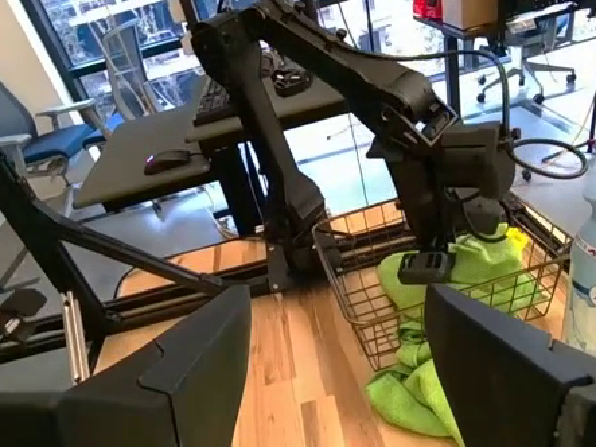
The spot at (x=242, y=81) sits 56.0 centimetres from the camera.
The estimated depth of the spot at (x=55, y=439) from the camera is 3.5 centimetres.
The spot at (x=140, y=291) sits 80.3 centimetres from the camera.
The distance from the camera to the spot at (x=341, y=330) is 62.9 centimetres.
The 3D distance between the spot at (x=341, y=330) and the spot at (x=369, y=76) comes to 35.5 centimetres.
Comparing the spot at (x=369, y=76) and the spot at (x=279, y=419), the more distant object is the spot at (x=279, y=419).
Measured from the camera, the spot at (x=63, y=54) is 334.9 centimetres away.
